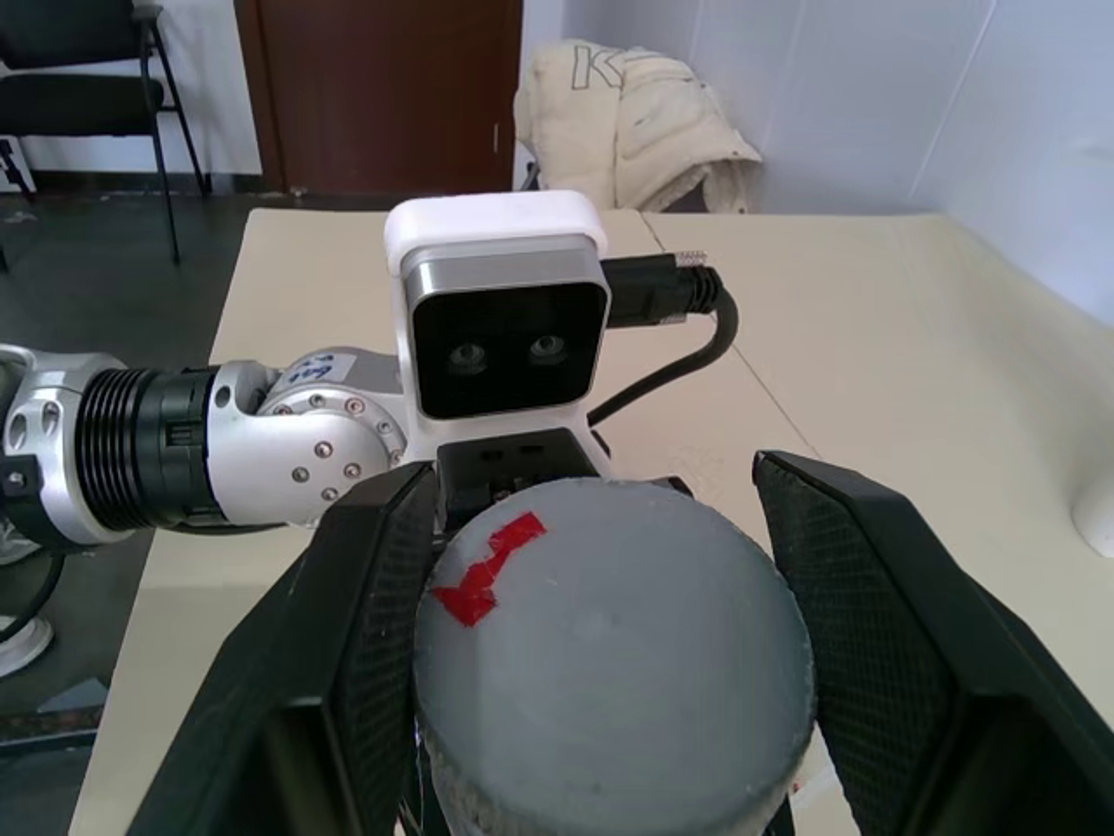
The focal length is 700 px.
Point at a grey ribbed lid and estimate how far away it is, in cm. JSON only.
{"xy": [629, 695], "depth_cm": 7.2}
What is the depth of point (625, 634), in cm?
7.6
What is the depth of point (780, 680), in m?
0.074
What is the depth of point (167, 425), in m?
0.214
